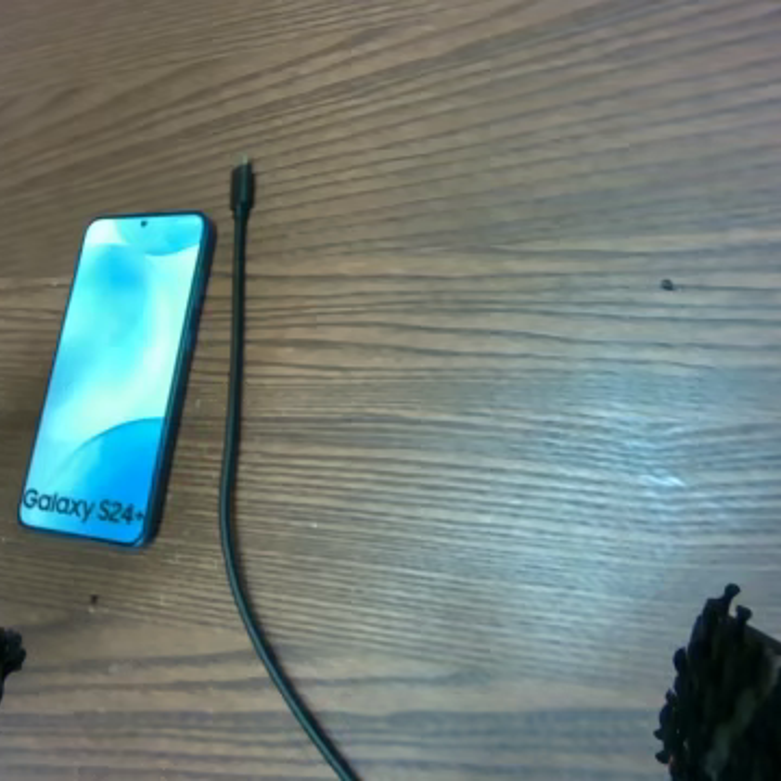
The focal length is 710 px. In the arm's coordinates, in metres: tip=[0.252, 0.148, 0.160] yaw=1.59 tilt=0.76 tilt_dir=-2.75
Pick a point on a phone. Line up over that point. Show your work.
Phone: at (118, 382)
Spot straight below the gripper: (504, 605)
Error right in the picture: about -0.169 m
Error up in the picture: about 0.096 m
Picture right, in the arm's axes = (cos(yaw), sin(yaw)) = (cos(1.59), sin(1.59)) = (-0.019, 1.000)
Picture up, in the arm's axes = (-sin(yaw), cos(yaw)) = (-1.000, -0.019)
Move = error right * picture right + error up * picture up = -0.169 * (-0.019, 1.000) + 0.096 * (-1.000, -0.019) = (-0.093, -0.171) m
New position = tip + move = (0.252, 0.148) + (-0.093, -0.171) = (0.159, -0.023) m
Distance to move = sqrt((-0.093)^2 + (-0.171)^2) = 0.195 m
Already lined up (within 0.02 m)? 0.195 >= 0.02, so no
